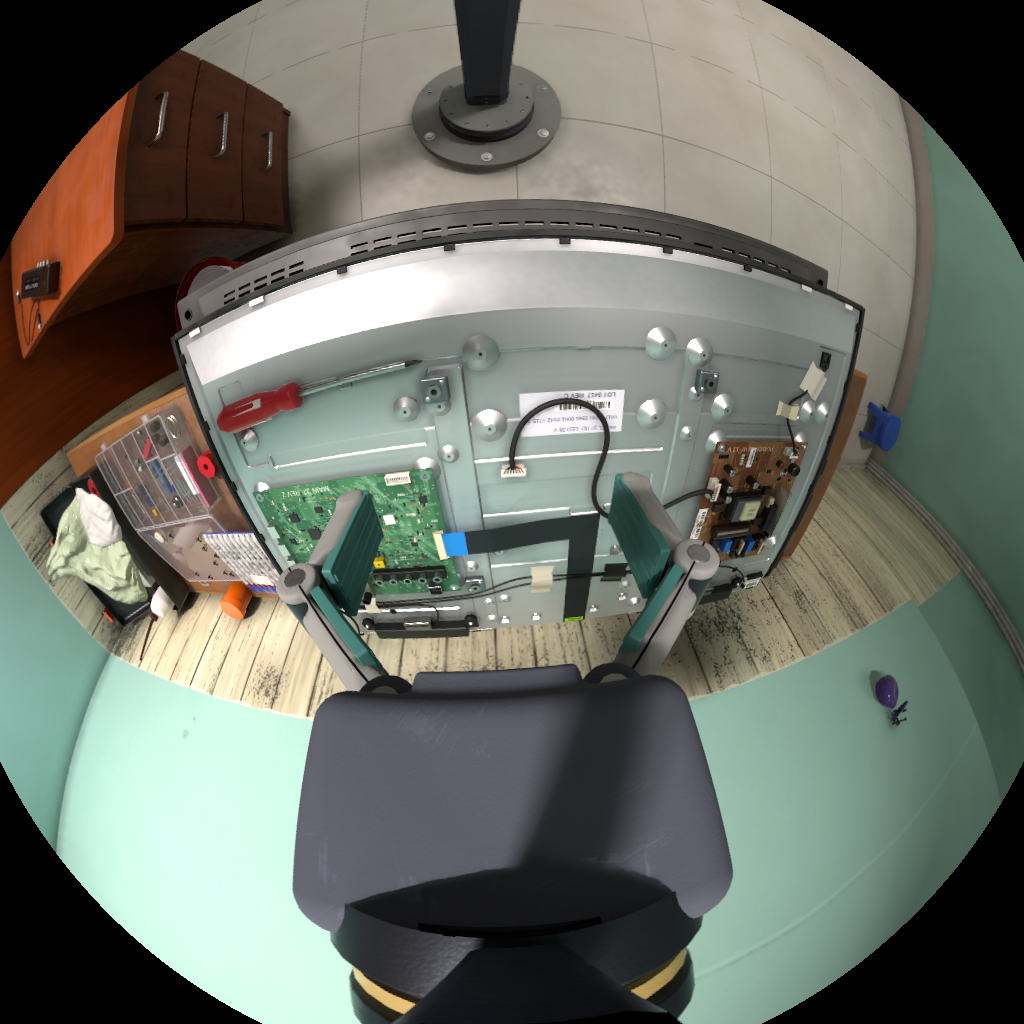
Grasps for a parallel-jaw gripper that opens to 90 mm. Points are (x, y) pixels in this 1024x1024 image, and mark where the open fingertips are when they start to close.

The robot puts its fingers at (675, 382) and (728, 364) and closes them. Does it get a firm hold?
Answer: Yes

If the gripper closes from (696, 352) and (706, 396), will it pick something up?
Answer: No

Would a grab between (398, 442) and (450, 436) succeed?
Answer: No

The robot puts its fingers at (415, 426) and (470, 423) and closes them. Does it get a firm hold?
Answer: No

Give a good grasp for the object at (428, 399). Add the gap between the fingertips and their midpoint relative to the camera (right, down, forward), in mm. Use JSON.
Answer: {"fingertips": [[410, 398], [466, 392]], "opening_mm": 43, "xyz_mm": [-54, -85, 237]}

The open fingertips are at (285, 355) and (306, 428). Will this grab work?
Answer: Yes

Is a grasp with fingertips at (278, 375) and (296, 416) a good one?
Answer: Yes

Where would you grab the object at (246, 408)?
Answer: [[299, 364], [315, 413]]

